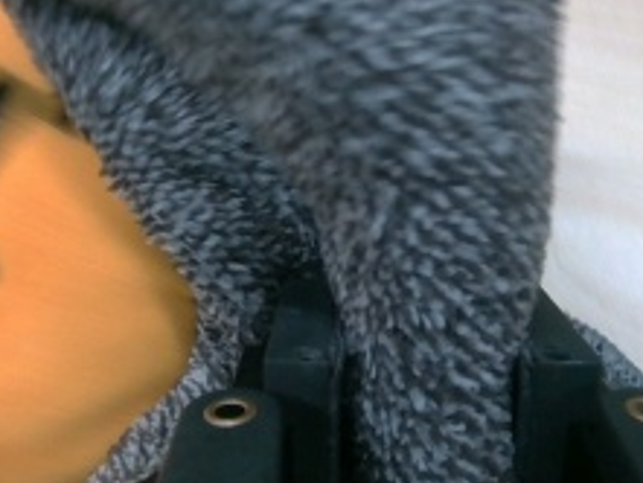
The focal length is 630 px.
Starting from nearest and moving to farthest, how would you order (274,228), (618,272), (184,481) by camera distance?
(184,481) < (274,228) < (618,272)

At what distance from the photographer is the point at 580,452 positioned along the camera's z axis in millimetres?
69

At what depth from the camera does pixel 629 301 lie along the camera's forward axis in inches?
6.18

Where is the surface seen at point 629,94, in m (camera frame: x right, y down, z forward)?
(0.090, -0.043, 0.183)

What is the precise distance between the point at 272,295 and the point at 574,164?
11.3cm

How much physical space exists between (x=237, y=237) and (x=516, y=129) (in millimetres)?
45

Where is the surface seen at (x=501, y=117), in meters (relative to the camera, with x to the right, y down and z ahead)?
(0.021, -0.015, 0.075)

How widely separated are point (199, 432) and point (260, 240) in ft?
0.120

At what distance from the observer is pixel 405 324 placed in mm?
76

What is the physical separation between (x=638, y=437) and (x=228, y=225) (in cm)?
6.3

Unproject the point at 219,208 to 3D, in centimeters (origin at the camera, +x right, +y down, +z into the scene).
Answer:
(-1.5, -0.5, 9.8)

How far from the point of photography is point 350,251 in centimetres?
8.0

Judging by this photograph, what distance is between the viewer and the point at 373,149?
7.6 centimetres

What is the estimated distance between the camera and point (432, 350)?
7.5 centimetres

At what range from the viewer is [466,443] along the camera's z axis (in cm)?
7.4

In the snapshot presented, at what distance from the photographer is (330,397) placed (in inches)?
2.94

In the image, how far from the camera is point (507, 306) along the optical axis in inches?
3.00

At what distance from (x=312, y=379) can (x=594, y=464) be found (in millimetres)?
33

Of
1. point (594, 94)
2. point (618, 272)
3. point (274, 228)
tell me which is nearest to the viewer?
point (274, 228)

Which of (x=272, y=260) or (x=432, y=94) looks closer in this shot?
(x=432, y=94)

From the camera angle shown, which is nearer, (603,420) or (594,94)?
(603,420)

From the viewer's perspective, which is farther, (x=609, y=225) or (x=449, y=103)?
(x=609, y=225)
